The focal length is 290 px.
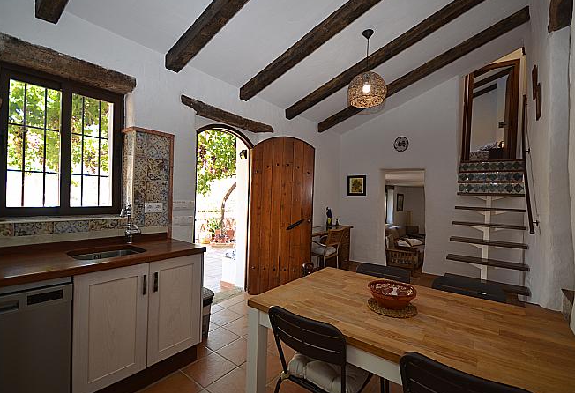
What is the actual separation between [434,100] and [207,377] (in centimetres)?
519

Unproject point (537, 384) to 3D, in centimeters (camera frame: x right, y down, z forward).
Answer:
(83, 62, 93)

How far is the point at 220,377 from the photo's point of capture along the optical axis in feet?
7.18

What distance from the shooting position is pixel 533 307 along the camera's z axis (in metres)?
2.07

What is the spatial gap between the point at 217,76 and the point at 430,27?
2.47m

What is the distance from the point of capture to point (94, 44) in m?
2.32

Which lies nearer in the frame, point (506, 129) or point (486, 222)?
point (486, 222)

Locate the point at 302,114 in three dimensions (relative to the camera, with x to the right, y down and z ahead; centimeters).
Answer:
(24, -134, 466)

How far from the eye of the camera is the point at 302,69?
3.51 meters

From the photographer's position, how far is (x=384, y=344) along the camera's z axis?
116 centimetres

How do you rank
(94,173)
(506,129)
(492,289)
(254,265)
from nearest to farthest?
(492,289), (94,173), (254,265), (506,129)

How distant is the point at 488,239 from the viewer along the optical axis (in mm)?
3936

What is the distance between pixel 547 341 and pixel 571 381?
1.03 feet

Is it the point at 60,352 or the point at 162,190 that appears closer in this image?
the point at 60,352

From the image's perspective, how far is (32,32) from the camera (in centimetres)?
202

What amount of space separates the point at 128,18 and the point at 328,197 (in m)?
4.16

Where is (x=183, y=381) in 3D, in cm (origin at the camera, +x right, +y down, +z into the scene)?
(-77, 137, 214)

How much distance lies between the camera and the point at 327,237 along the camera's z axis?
4.50 m

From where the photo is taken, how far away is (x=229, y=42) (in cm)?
280

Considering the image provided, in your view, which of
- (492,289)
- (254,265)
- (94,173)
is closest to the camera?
(492,289)

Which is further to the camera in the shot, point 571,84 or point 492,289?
point 492,289

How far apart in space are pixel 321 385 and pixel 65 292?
1499mm

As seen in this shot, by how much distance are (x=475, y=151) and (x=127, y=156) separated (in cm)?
633
